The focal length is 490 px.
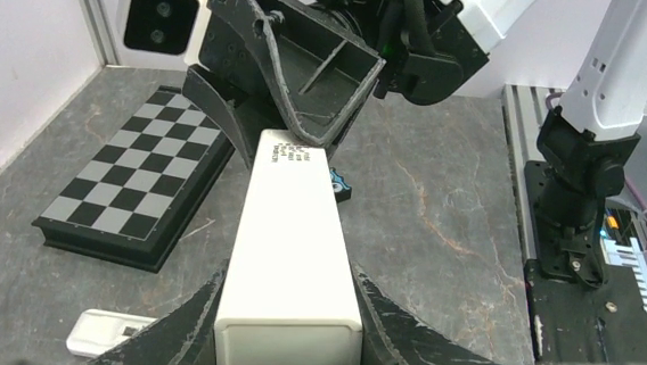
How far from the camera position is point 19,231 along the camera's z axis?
0.592 m

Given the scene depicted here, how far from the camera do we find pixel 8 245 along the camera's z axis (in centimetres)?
57.6

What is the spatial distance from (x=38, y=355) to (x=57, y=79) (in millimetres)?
514

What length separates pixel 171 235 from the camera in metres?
0.566

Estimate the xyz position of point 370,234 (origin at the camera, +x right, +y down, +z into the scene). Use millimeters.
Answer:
(56, 64, 598)

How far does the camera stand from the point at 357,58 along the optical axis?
0.260m

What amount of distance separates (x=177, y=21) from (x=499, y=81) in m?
0.672

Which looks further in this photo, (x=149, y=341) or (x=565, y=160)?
(x=565, y=160)

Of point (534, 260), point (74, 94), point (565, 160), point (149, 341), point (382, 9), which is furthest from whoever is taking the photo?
point (74, 94)

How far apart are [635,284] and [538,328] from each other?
131 mm

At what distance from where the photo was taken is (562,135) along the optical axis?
20.87 inches

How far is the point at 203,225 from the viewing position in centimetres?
60.5

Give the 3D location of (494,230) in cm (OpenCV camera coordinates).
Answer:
(20.6, 5.9, 60.5)

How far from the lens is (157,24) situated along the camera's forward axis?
0.298m

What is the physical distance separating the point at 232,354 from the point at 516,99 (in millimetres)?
812

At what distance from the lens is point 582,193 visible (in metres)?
0.548
